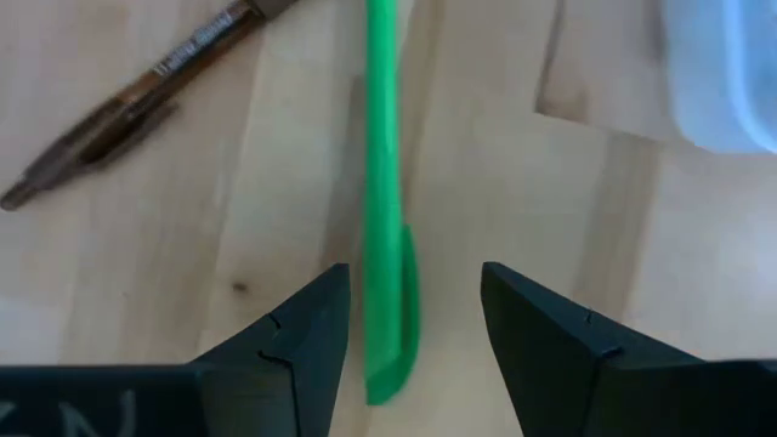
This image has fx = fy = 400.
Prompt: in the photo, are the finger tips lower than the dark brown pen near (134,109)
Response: yes

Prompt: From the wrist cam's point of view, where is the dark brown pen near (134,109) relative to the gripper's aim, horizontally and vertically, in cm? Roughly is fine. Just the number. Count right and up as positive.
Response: (-9, +4)

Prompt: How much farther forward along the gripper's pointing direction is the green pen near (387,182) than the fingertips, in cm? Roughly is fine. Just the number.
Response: 2

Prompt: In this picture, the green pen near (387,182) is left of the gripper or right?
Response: left

